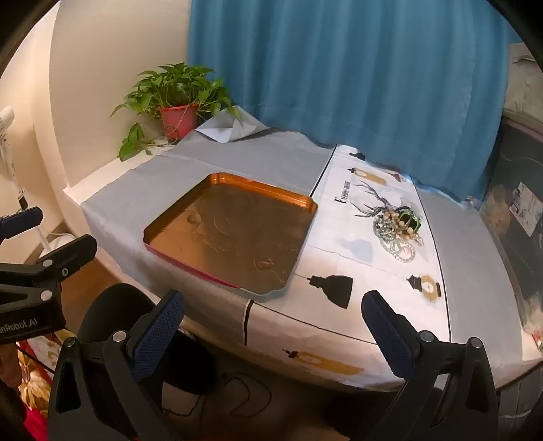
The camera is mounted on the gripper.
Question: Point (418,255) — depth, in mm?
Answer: 343 millimetres

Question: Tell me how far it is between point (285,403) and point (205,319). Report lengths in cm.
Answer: 51.3 centimetres

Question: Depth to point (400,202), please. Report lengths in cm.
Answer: 49.2 centimetres

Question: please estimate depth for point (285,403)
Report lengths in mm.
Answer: 525 millimetres

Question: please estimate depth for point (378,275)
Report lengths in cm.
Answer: 30.1 centimetres

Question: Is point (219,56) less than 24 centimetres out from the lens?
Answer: no

